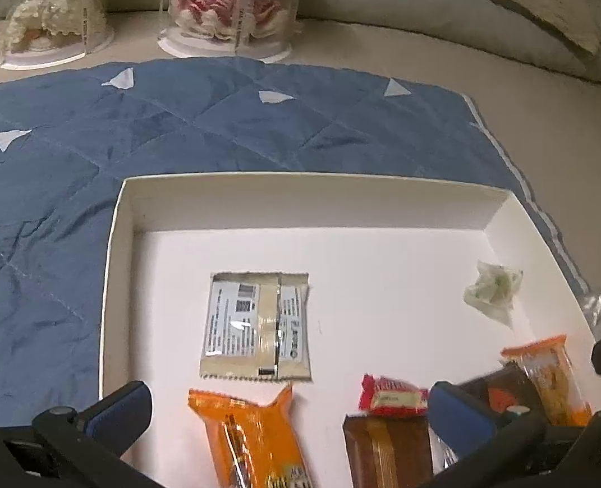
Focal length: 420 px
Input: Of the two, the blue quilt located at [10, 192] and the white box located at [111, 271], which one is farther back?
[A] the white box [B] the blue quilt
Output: B
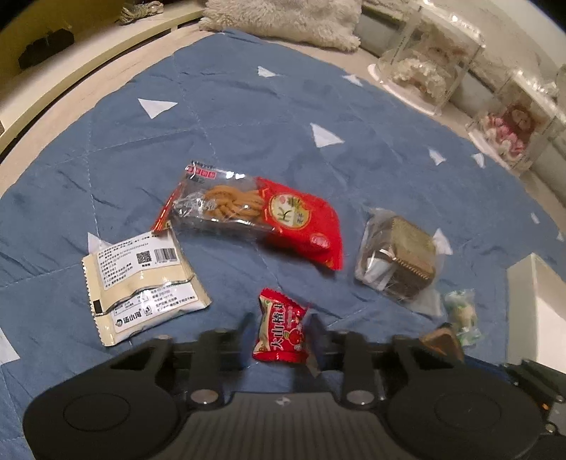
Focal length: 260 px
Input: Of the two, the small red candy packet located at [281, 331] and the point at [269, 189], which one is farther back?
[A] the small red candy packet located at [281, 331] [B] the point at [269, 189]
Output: B
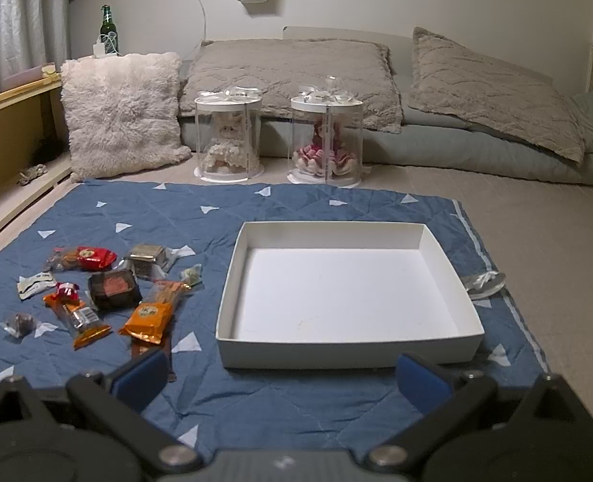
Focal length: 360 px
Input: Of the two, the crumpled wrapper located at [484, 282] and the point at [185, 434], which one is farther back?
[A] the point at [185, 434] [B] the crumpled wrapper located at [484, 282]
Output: B
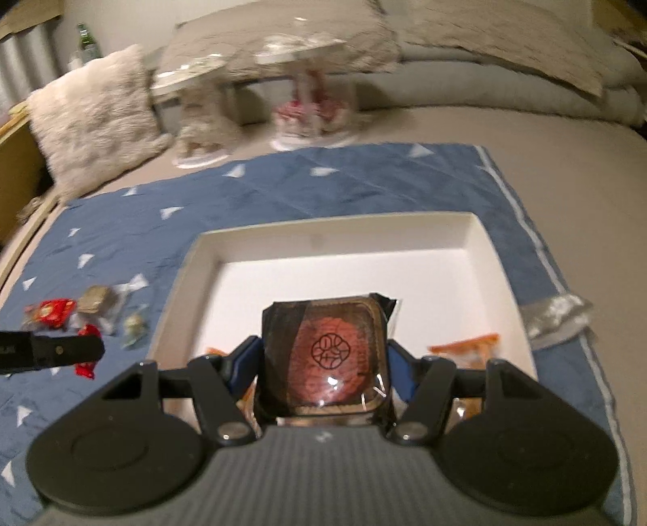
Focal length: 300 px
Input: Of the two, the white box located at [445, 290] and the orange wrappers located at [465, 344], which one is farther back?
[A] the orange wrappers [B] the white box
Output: B
